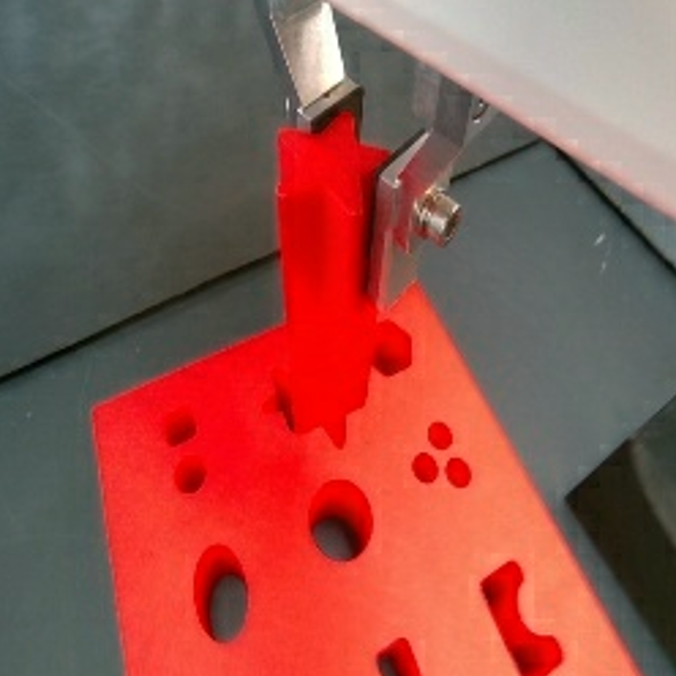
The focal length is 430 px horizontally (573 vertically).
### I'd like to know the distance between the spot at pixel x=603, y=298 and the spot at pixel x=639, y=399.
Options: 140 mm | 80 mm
80 mm

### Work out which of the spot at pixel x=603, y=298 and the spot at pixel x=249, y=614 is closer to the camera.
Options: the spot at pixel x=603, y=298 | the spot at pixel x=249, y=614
the spot at pixel x=249, y=614

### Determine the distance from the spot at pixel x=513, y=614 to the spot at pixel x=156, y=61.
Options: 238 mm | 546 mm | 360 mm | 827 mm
360 mm

